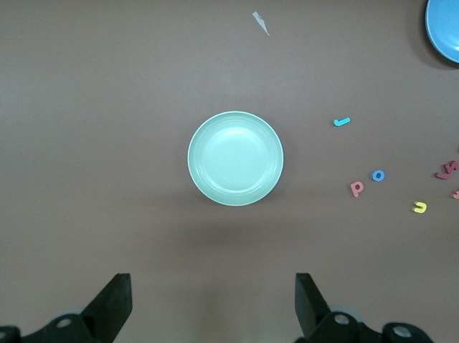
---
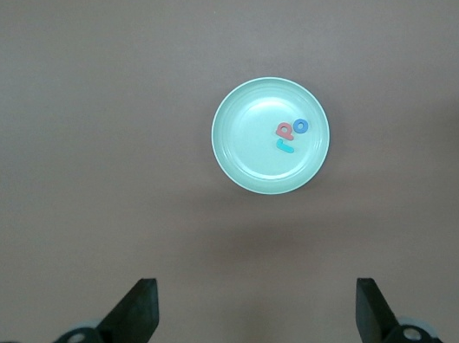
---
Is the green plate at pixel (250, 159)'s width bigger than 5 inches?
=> Yes
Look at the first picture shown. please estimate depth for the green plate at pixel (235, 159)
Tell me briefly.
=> The green plate at pixel (235, 159) appears at a camera distance of 23.4 inches.
